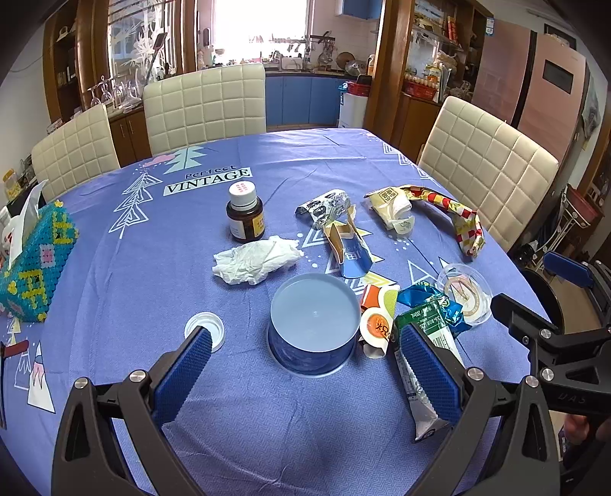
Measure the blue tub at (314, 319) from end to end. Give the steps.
Real size ≈ 6.6 cm
Edge pixels: (269, 316), (356, 332)
Size in the image = √((356 − 269)² + (332 − 316)²) = 88 px
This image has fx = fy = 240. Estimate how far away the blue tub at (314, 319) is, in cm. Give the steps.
Distance = focal length × real size / size in the image = 240 × 6.6 / 88 = 18.0 cm
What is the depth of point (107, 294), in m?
0.217
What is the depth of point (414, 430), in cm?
15.0
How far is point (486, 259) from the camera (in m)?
0.293
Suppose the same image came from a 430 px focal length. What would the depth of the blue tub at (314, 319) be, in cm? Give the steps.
Distance = focal length × real size / size in the image = 430 × 6.6 / 88 = 32.2 cm
